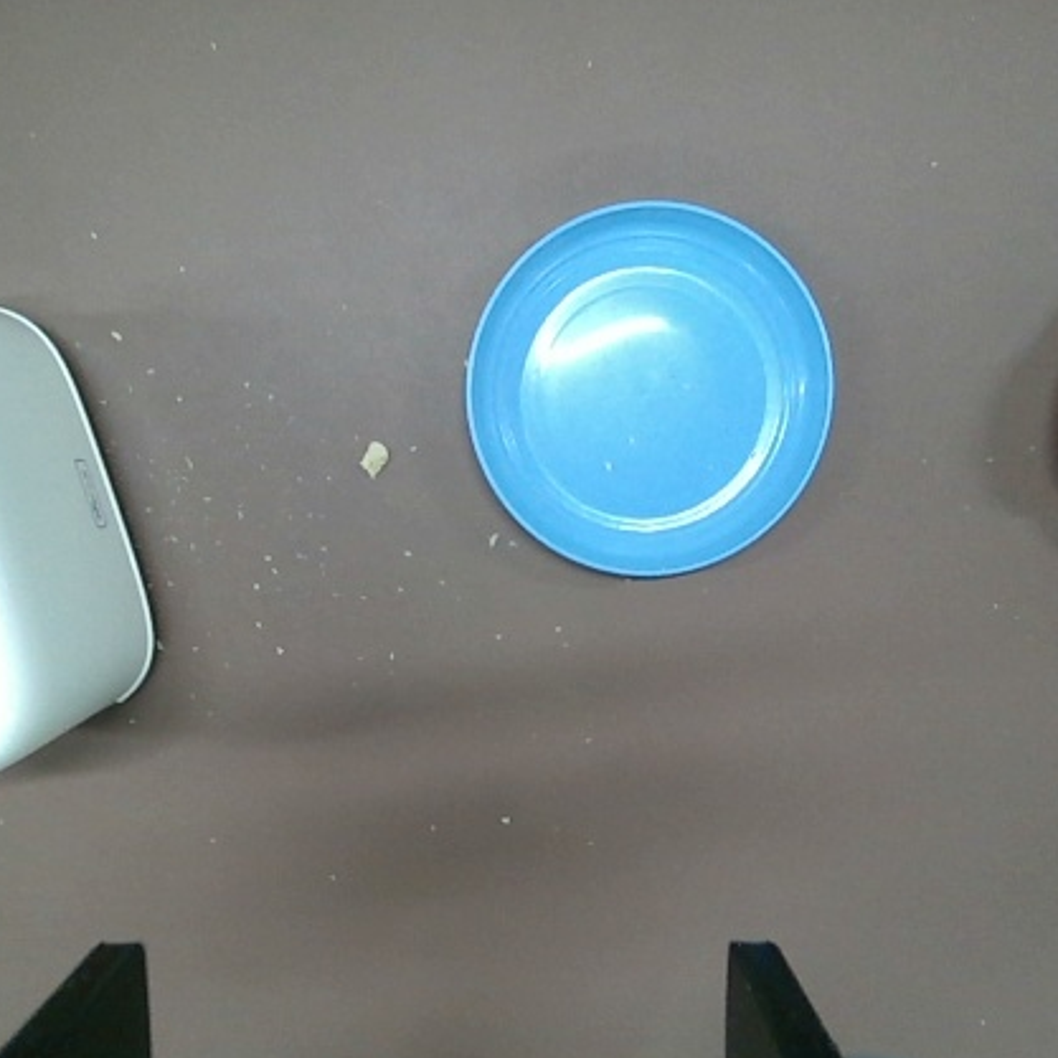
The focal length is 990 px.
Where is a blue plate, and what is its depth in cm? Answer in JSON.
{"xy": [650, 366], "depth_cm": 53.9}
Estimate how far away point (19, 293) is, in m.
0.54
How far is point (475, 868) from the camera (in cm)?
59.0
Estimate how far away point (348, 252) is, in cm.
53.7
